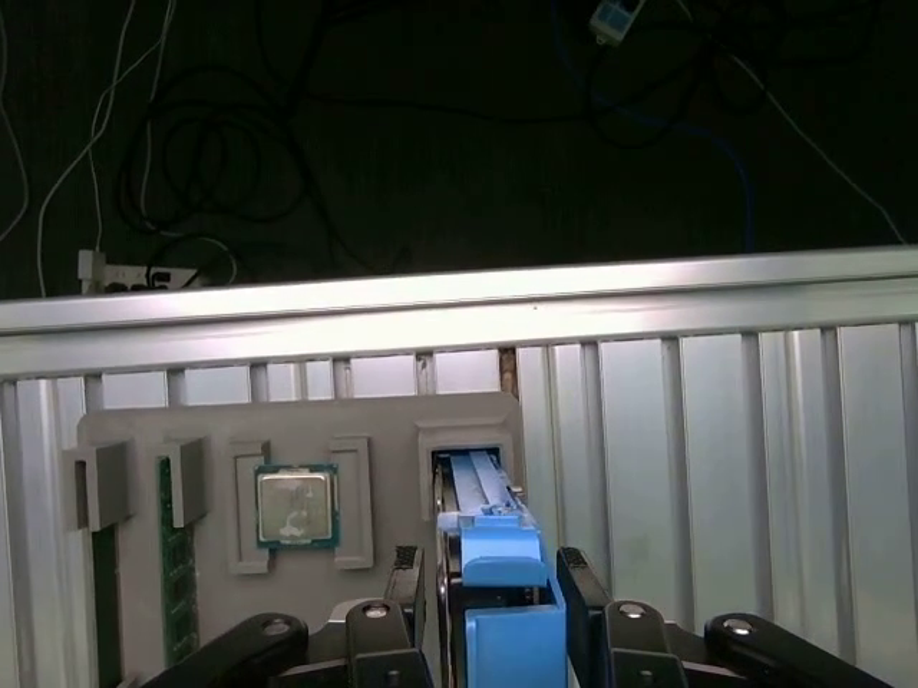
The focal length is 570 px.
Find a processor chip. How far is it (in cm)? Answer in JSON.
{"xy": [297, 505], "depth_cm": 25.0}
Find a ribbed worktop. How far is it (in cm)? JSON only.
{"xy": [717, 432], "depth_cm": 27.4}
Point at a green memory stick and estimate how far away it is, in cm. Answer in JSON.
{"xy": [177, 575], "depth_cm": 24.4}
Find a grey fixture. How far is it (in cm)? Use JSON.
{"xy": [217, 432], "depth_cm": 26.1}
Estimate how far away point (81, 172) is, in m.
1.094
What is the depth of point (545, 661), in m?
0.111
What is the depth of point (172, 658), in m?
0.237
